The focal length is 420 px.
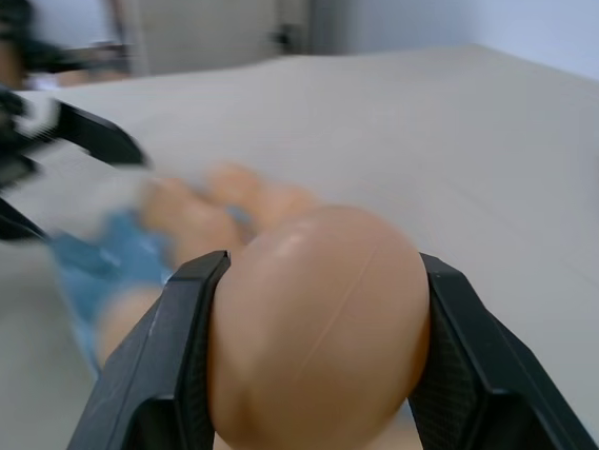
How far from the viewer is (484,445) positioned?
0.06 meters

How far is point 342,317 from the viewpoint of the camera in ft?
0.21

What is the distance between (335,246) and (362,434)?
31 mm

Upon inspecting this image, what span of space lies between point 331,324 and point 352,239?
17mm

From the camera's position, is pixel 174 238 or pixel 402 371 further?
pixel 174 238

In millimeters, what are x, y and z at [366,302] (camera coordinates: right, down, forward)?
(11, 12, 66)

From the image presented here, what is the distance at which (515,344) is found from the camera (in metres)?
0.06

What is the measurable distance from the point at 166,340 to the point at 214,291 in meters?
0.02

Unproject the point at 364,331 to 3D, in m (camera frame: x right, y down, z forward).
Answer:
(0.010, 0.017, 0.065)

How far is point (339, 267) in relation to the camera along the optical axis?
0.07 m

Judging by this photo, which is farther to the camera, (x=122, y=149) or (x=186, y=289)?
(x=122, y=149)

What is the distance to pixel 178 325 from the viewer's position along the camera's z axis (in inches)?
2.52

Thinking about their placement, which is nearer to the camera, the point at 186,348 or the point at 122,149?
the point at 186,348

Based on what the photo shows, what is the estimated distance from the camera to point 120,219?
25.9cm

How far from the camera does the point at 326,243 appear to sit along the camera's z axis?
0.07 metres

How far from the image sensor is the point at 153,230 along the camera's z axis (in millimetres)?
245

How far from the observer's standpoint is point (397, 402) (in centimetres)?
6.9

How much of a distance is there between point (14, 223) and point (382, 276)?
20.8cm

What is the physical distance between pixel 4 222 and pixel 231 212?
0.12 meters

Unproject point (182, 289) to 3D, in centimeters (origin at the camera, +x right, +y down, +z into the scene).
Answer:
(-2.1, 1.1, 7.2)
